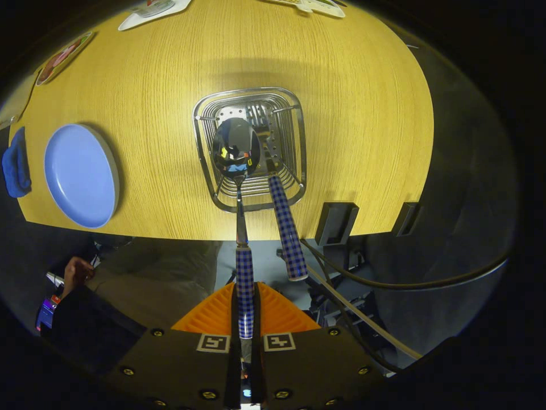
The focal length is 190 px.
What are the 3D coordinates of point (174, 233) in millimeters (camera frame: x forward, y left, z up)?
(273, 161, -53)

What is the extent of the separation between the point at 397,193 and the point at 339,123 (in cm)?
18.3

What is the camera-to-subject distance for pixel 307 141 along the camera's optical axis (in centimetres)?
22.8

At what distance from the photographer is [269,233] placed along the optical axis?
0.295 meters

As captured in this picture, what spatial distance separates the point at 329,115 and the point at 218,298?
0.257 metres

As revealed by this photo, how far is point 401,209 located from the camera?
306 mm

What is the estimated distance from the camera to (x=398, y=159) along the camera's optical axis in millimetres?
255

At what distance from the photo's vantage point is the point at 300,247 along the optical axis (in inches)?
4.91

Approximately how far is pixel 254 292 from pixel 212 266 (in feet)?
1.493

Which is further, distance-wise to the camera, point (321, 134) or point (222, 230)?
point (222, 230)

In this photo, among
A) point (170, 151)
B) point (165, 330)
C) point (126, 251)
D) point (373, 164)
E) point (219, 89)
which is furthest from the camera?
point (126, 251)

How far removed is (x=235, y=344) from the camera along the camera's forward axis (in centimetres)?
5.9

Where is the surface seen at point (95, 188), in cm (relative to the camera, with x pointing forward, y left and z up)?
(20.4, 29.0, 3.6)

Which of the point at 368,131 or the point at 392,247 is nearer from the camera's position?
the point at 368,131

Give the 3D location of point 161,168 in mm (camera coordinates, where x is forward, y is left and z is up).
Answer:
(219, 150, 59)

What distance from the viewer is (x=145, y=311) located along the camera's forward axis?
0.233 m

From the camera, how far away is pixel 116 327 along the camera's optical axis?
6.11 inches

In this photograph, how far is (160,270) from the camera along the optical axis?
0.375 metres

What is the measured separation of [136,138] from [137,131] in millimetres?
12

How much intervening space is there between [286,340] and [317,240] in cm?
25.2

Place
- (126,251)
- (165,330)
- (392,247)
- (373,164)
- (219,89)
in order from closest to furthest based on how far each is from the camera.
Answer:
(165,330) < (219,89) < (373,164) < (126,251) < (392,247)

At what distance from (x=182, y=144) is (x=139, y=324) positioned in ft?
1.131

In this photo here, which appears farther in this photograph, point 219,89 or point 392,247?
point 392,247
